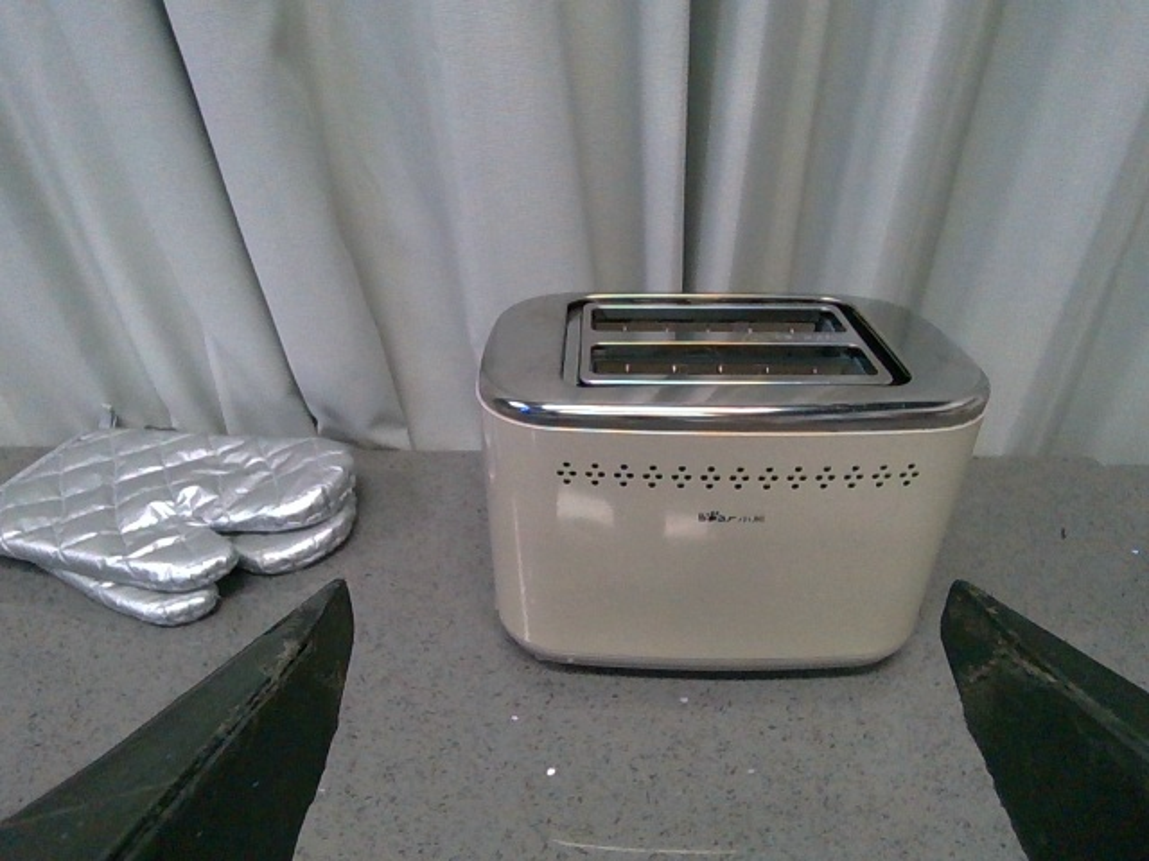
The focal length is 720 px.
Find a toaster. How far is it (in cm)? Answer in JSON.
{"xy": [724, 474], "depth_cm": 32.9}
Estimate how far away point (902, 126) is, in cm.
49.0
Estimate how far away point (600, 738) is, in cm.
37.6
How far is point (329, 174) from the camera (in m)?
0.522
